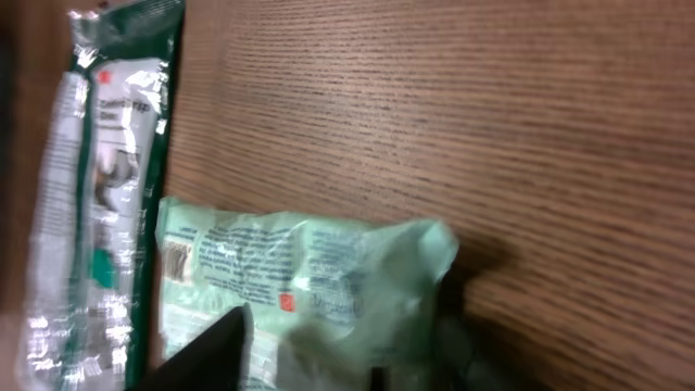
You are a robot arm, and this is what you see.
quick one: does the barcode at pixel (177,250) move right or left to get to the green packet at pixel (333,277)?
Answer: Right
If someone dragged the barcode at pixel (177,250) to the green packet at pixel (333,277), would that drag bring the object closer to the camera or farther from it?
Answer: Closer
